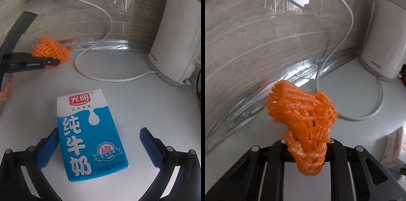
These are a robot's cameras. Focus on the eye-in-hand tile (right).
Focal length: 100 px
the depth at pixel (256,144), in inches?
It's roughly 4.7in from the lens.
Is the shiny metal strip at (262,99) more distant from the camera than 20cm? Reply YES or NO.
NO
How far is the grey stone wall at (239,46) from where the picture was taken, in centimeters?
Roughly 7.5cm from the viewpoint.
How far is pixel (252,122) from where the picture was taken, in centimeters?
Approximately 13.9cm.
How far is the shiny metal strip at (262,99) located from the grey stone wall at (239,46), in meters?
Roughly 0.092m in a straight line.
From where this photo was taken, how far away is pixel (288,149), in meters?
Pixel (288,149) sits about 0.068m away.
